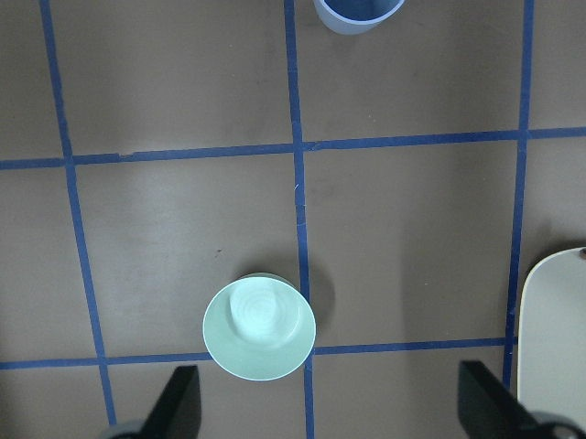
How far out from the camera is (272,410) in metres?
0.516

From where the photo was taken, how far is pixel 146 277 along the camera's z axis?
47.9cm

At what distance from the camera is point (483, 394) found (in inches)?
4.92

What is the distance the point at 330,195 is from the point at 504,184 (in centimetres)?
18.5

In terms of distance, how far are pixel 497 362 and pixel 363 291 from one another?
0.185 metres

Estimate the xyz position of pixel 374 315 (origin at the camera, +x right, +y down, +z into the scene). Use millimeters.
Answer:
(91, 111, 488)

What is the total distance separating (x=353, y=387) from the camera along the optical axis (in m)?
0.508

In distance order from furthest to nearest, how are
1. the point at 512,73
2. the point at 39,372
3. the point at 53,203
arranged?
the point at 39,372 → the point at 53,203 → the point at 512,73

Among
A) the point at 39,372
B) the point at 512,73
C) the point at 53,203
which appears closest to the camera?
the point at 512,73

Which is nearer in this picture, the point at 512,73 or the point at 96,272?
the point at 512,73

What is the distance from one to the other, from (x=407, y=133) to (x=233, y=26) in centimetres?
20.6

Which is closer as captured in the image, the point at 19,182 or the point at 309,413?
the point at 19,182

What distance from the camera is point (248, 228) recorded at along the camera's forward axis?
0.465 m

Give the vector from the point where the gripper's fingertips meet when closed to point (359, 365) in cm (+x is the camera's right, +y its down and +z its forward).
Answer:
(6.4, 11.4, 34.2)

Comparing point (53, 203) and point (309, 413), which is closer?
point (53, 203)

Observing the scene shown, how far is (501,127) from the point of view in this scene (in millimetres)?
440

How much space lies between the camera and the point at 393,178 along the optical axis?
0.452 metres

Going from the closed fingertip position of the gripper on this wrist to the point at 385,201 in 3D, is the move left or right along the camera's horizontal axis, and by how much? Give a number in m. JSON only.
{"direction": "right", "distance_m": 0.086}

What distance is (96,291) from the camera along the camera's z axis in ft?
1.585

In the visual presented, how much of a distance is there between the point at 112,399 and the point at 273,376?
211 mm

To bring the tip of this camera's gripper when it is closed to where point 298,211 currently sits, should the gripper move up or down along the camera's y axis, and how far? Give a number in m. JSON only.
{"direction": "up", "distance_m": 0.066}

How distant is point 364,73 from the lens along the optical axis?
0.429m

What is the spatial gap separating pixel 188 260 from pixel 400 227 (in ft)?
0.777

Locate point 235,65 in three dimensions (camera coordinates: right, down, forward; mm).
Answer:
(-59, -155, 427)

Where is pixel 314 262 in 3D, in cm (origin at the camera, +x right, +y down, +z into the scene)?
(2.2, 4.7, 47.4)

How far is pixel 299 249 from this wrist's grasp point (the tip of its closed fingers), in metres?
0.311

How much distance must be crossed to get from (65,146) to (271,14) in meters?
0.253
